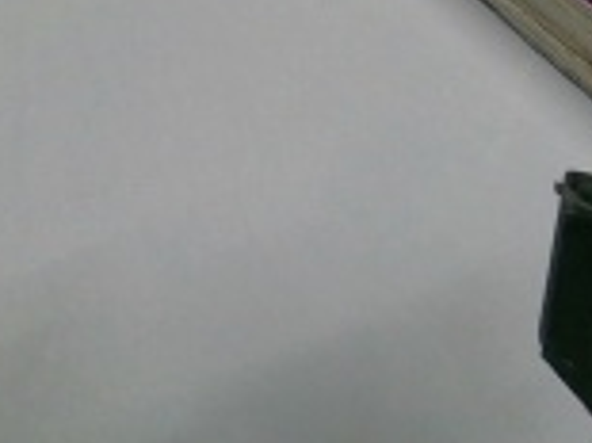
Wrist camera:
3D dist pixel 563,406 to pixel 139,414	0.064 metres.
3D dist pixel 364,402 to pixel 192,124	0.066 metres.
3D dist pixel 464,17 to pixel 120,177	0.088 metres.
